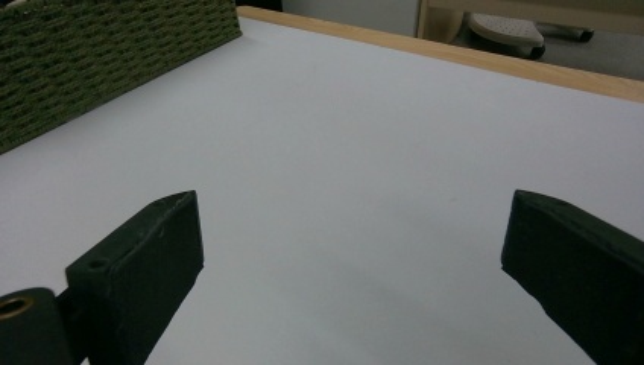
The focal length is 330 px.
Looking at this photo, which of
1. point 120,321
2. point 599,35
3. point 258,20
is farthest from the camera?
point 599,35

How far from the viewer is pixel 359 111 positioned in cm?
35.4

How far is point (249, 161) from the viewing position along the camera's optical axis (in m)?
0.310

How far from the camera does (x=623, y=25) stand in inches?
41.73

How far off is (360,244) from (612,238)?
17.4 cm

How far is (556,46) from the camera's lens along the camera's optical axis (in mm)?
1659

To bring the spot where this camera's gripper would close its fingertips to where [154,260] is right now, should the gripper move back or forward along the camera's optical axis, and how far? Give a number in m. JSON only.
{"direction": "back", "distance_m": 0.043}

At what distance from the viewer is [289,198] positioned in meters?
0.272

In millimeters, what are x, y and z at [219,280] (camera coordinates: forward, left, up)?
(224, 69, -67)

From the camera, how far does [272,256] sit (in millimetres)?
234

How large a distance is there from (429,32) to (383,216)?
1499mm

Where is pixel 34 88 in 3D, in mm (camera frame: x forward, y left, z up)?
(348, 305, 99)

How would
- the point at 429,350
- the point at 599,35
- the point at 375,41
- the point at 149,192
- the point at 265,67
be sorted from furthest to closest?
the point at 599,35 → the point at 375,41 → the point at 265,67 → the point at 149,192 → the point at 429,350

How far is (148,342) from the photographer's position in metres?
0.069

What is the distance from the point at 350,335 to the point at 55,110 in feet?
1.311

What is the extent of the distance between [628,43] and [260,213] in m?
2.185

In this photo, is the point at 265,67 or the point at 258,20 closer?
the point at 265,67

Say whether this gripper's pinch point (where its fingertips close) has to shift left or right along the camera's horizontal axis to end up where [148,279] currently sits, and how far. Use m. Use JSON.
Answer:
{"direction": "left", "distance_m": 0.045}

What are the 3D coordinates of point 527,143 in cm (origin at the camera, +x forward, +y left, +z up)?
(29.7, -18.7, 3.5)

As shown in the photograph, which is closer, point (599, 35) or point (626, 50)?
point (626, 50)

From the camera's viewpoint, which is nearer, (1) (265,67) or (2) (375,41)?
(1) (265,67)

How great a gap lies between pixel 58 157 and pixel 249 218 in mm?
234

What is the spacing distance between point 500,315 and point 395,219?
9.0 centimetres

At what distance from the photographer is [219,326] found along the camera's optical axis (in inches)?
7.94

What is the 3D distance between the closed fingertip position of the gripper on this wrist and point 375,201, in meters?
0.155

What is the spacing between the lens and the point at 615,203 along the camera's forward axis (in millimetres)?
243

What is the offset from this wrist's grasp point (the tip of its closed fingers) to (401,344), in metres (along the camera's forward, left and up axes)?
(0.074, -0.037, -0.085)
